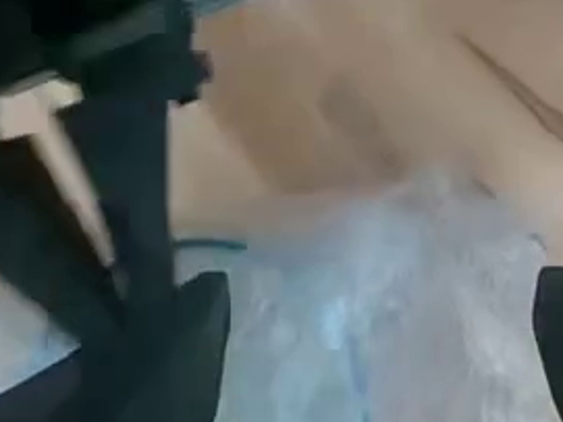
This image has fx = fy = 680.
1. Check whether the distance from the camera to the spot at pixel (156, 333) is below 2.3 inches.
Nope
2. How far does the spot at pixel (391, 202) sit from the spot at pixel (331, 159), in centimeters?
Roughly 3.0 centimeters
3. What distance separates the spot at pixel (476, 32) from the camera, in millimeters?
Roughly 271 millimeters
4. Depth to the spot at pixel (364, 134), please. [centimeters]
Roughly 27.0 centimeters
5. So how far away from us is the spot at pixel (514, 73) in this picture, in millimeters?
Roughly 265 millimeters
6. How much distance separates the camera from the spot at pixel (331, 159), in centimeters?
Roughly 27.1 centimeters
